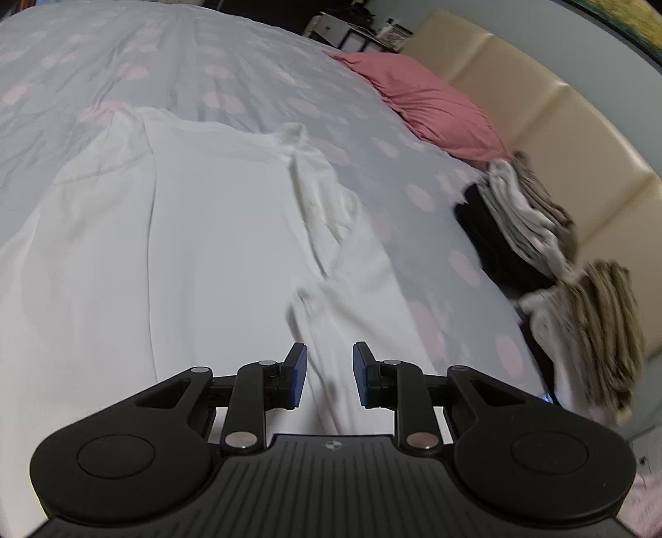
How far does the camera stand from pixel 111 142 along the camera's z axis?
0.22 m

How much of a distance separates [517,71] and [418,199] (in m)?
1.01

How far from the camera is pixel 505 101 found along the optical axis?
0.96 m

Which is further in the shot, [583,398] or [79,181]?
[583,398]

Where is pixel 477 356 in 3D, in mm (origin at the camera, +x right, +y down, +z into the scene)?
(172, 94, 333)

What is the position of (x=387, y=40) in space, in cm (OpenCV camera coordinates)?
(32.0, -136.8, 139.1)

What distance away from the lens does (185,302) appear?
0.19 meters

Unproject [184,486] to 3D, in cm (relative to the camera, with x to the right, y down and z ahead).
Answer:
(-2.7, 3.8, 4.2)

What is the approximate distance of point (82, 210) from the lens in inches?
6.73

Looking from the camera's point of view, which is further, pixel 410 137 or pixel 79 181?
pixel 410 137

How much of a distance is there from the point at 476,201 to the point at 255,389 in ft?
1.75

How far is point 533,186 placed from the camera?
0.42m

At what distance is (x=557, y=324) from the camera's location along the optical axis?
383mm

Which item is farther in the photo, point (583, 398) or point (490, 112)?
point (490, 112)

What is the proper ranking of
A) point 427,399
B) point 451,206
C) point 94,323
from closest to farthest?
point 427,399 → point 94,323 → point 451,206

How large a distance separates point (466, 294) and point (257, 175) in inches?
12.14

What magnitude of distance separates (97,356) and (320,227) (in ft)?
0.78

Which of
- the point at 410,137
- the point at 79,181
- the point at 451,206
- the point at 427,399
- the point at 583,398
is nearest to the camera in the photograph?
the point at 427,399

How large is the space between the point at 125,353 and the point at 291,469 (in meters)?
0.15

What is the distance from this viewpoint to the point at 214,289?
213 millimetres

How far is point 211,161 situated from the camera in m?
0.29

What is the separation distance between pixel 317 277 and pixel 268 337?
0.08 metres

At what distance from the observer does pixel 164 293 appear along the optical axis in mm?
188
